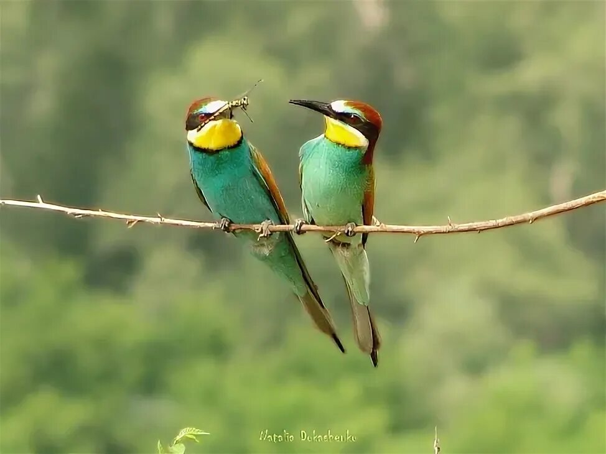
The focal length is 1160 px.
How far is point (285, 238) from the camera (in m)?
1.031
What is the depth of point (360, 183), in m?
0.993
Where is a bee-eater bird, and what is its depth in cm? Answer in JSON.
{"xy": [345, 198], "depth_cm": 99.3}
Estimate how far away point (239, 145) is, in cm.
98.9
